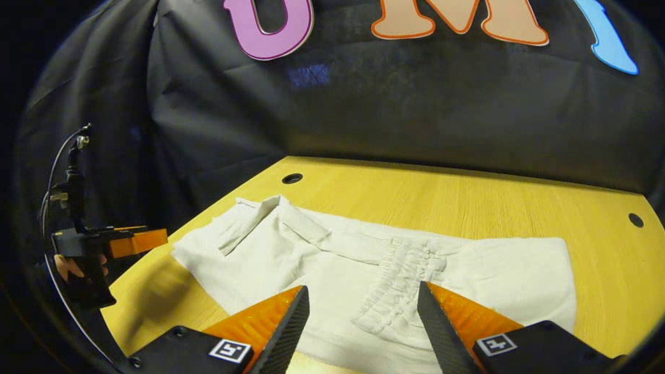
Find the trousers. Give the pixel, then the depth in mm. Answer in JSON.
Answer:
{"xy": [511, 274], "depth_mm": 200}

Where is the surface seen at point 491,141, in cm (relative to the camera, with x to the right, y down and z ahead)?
(35.5, -12.2, 42.7)

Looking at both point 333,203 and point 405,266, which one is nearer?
point 405,266

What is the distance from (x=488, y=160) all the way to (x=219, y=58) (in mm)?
821

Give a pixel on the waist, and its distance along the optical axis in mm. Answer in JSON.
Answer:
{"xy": [402, 281], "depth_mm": 224}

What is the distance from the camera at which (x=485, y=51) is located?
1.007 feet

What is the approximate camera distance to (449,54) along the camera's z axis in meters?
0.348

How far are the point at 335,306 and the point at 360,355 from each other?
3.23 inches

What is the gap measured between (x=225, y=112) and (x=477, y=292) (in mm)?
840

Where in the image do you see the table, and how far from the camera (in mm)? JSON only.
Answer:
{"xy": [474, 201], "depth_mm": 401}

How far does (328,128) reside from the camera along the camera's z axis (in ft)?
2.015

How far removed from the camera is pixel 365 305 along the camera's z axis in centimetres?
21.2

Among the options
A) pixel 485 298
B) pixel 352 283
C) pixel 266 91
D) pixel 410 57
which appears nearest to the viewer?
pixel 485 298

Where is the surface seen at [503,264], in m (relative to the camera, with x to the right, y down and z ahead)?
(0.209, 0.110, 0.216)

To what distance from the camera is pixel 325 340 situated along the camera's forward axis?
0.667 feet

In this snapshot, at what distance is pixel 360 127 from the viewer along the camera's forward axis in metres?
0.571

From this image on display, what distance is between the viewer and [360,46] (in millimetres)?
409

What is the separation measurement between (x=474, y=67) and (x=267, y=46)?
0.484 meters

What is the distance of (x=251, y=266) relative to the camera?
33.7 centimetres

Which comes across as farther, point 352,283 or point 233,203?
point 233,203
